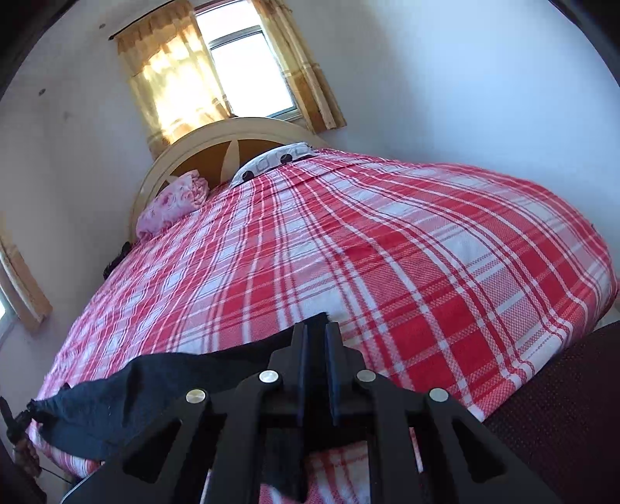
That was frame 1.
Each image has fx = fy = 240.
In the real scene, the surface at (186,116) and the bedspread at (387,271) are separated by 203.4 cm, point to point.
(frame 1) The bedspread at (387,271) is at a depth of 23.9 cm.
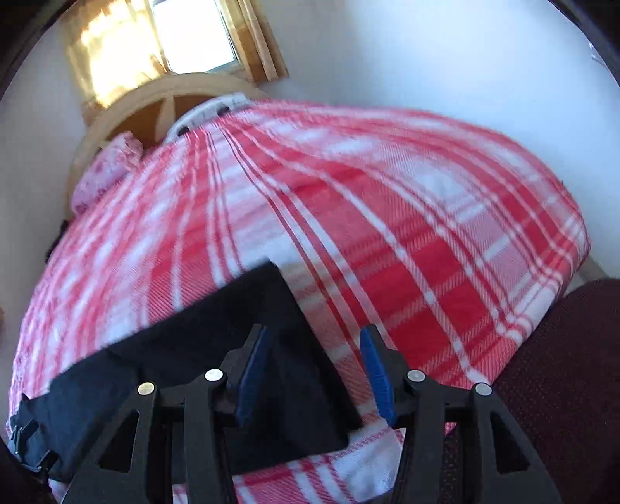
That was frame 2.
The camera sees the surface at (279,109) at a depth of 82.8 cm.
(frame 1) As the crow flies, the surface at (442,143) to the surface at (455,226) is 153.3 cm.
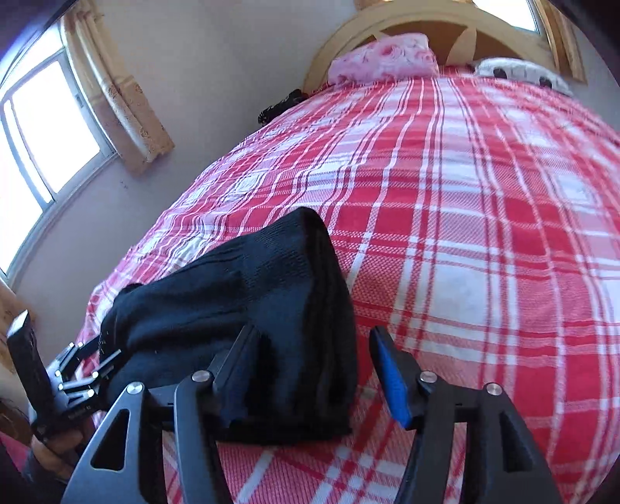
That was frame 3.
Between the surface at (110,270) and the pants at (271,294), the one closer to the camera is the pants at (271,294).
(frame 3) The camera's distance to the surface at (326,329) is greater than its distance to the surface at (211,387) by 5.1 cm.
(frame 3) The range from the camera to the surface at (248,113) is 157.7 cm.
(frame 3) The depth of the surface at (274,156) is 42.5 cm.
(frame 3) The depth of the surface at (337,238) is 21.2 cm.
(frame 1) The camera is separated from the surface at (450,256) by 22.1 cm.
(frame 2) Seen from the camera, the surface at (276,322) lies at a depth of 14.7 cm.
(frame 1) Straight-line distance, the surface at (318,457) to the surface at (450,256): 22.7 cm.
